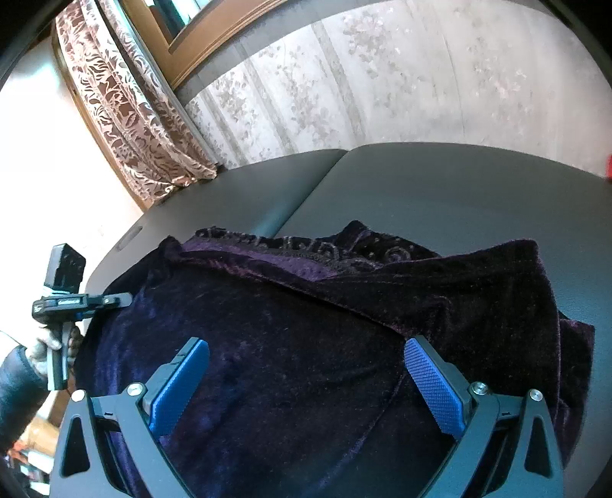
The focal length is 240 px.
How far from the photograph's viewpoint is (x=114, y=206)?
1.043m

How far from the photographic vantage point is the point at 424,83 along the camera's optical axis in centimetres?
23.0

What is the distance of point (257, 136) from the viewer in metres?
0.467

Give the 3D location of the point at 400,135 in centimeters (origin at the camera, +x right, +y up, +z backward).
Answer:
(15.3, 21.8, -32.4)

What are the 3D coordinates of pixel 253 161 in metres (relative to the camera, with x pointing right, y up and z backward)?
(-0.136, 0.265, -0.537)

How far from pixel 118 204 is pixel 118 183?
0.426 ft

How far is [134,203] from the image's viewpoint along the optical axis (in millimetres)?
1133

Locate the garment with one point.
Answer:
(459, 284)

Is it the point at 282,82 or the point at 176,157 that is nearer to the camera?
the point at 282,82

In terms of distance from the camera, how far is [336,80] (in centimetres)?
29.1

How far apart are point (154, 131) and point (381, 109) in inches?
20.74

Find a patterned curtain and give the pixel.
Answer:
(145, 126)

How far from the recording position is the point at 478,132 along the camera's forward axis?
0.240 metres

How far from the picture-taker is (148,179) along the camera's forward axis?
0.598 metres

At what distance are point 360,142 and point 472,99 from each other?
0.219 meters

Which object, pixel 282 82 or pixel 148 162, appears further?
pixel 148 162

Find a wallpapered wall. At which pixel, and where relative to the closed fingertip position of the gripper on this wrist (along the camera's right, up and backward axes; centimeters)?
(383, 77), offset (11.1, 32.2, -12.4)

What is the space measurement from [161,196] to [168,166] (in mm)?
121

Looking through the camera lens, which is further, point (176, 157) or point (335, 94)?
point (176, 157)

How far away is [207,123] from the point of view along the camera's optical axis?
48.5 cm
